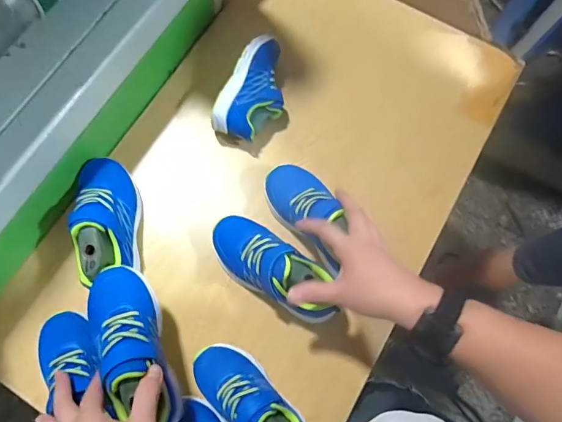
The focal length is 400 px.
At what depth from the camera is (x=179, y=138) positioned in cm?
60.9

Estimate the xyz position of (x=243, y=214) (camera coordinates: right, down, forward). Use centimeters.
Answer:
(-5.4, 0.5, 58.0)

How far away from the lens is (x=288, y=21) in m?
0.670

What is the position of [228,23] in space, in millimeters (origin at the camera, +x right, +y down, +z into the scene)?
(-86, -308, 661)

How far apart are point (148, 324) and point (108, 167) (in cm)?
23.7

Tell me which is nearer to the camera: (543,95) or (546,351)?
(546,351)

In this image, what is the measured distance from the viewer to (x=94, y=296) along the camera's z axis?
0.450 m

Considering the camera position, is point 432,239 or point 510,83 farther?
point 510,83

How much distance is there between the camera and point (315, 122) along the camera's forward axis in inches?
24.62

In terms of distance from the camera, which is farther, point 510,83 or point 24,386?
point 510,83

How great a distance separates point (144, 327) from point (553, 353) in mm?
368

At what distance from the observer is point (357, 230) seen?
0.458 metres

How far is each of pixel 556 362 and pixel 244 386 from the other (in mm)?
301

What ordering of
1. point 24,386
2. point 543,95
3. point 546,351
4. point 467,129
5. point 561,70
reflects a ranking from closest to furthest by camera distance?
point 546,351 < point 24,386 < point 467,129 < point 561,70 < point 543,95

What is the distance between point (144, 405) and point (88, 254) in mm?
191

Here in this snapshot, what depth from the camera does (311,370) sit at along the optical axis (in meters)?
0.522

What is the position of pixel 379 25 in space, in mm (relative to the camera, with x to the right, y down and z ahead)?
(154, -291, 643)

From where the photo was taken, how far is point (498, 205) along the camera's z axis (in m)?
1.370

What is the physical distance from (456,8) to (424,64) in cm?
11.0

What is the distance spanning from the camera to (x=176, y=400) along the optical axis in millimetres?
449

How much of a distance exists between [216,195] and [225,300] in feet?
0.498

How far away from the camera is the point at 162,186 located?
584 mm

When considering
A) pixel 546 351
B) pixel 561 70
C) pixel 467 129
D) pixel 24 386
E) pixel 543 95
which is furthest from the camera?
pixel 543 95
